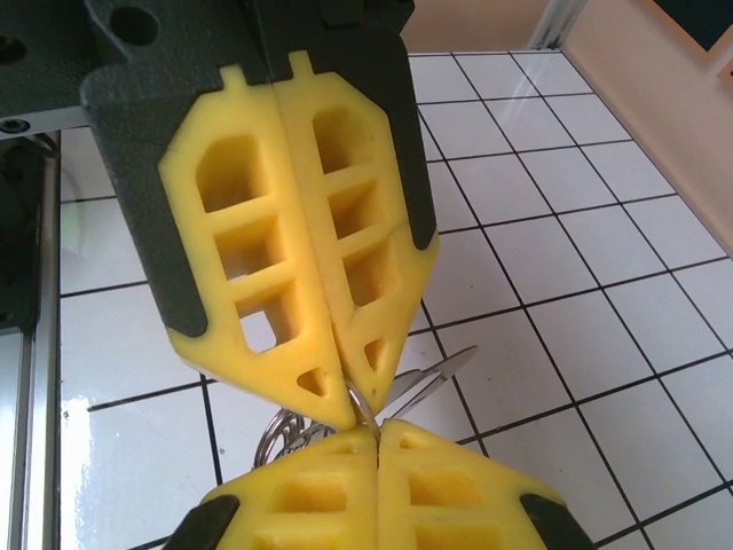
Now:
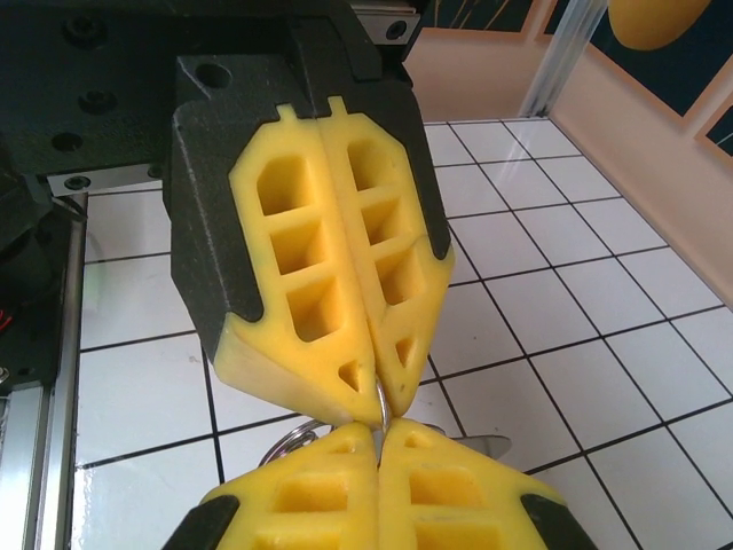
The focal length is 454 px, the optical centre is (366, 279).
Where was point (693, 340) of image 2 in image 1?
[693, 293]
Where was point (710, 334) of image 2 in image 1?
[711, 286]
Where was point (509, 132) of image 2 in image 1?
[517, 65]
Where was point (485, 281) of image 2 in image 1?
[484, 227]
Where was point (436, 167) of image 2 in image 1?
[438, 103]
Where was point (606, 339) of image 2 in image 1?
[605, 290]
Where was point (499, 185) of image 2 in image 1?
[504, 124]
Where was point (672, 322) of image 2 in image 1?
[674, 274]
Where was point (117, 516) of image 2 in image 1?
[105, 462]
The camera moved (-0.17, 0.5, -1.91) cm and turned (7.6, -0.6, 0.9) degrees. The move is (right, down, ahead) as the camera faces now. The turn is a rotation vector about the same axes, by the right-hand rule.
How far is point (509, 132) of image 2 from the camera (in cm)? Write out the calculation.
Same point in image 1: (517, 65)
Lens distortion: small
Without the rotation = (517, 65) rotated by (-7.6, 0.6, -0.9) degrees = (512, 132)
Shift in x = 512 - 509 = 3 px, too small to triangulate
Estimated depth: about 72.5 cm
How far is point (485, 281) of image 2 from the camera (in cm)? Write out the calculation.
Same point in image 1: (484, 227)
Lens distortion: small
Without the rotation = (484, 227) rotated by (-7.6, 0.6, -0.9) degrees = (488, 286)
Shift in y = 286 - 281 = 5 px, too small to triangulate
Estimated depth: about 51.0 cm
